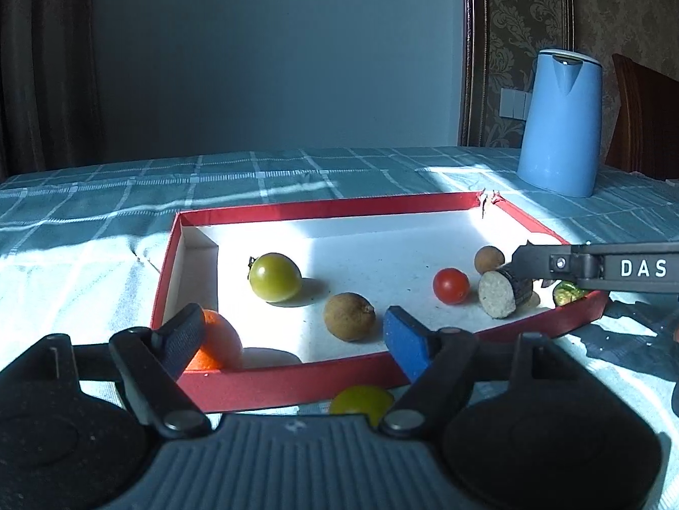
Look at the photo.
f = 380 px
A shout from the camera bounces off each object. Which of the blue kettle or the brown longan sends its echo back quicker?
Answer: The brown longan
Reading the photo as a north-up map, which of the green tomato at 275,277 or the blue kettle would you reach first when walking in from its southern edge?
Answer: The green tomato
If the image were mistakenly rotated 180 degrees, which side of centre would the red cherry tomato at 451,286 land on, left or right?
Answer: Left
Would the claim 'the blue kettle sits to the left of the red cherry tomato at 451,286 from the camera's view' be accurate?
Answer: No
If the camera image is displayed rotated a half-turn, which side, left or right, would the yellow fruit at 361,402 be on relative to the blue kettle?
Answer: Right
